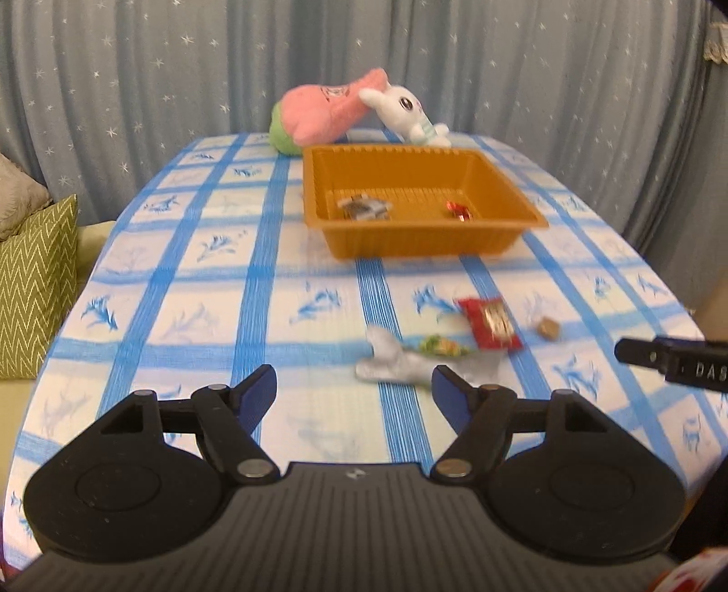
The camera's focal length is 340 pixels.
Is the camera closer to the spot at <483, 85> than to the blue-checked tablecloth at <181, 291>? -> no
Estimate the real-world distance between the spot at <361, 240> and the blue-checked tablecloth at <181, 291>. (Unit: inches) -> Straight line: 7.5 inches.
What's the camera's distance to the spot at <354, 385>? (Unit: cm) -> Depth: 25.0 centimetres.
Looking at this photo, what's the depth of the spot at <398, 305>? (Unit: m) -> Depth: 0.316 metres.
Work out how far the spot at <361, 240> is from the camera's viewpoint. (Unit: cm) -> The camera is 33.7 centimetres from the spot at <361, 240>.
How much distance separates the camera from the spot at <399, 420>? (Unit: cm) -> 22.7 centimetres from the camera.
